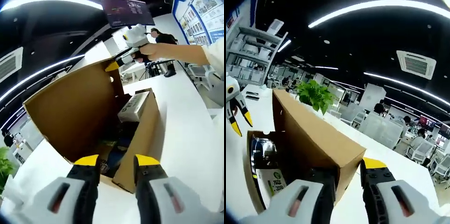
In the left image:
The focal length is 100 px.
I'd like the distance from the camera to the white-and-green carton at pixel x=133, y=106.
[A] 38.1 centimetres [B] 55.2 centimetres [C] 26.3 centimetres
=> C
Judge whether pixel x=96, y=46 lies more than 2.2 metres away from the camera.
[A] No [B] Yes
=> B
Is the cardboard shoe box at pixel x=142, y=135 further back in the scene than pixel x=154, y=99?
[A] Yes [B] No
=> B
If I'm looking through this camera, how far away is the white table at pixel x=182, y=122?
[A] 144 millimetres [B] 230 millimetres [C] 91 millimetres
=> B
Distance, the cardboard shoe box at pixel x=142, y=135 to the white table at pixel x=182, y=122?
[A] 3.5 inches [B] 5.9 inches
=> B
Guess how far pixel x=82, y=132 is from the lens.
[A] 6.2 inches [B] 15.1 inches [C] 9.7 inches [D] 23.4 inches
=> C
